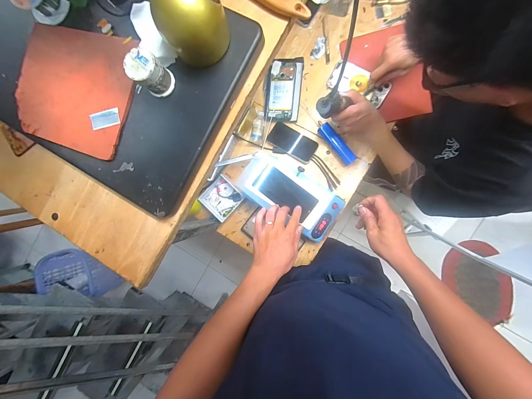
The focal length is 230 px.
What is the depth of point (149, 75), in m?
0.235
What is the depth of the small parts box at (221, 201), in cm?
68.8
